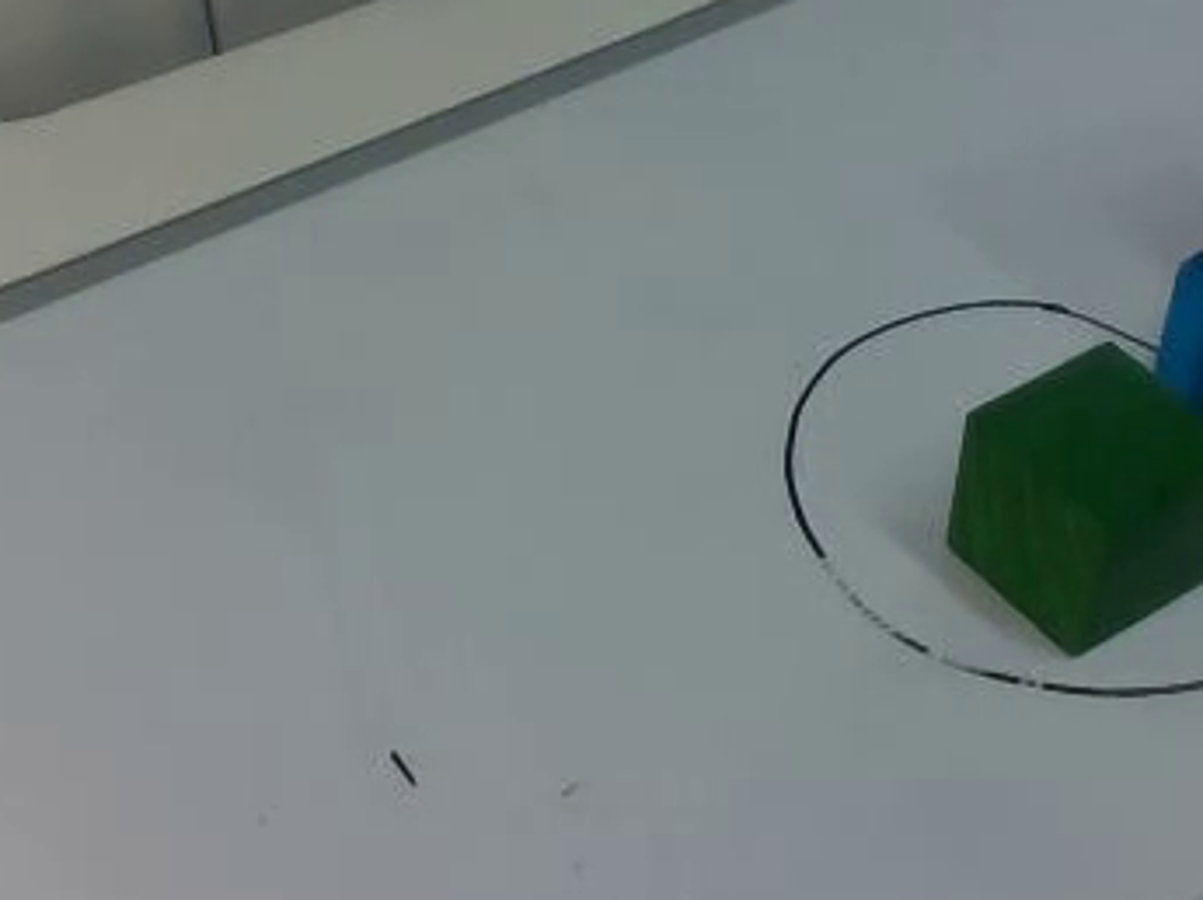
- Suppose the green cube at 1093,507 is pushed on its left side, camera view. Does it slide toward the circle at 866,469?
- No.
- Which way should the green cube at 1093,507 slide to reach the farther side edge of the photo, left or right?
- Left.
